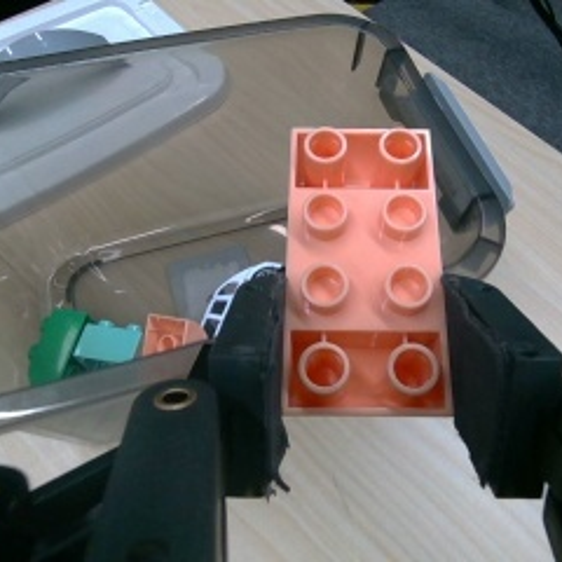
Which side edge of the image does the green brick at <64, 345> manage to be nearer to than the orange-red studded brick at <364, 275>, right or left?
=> Left.
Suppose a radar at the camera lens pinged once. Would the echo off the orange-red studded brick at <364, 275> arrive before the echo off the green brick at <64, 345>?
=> Yes.
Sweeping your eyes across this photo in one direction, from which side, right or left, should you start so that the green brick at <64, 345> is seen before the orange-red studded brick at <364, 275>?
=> Left.
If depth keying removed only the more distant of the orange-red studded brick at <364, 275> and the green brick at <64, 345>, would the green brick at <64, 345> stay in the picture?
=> No.
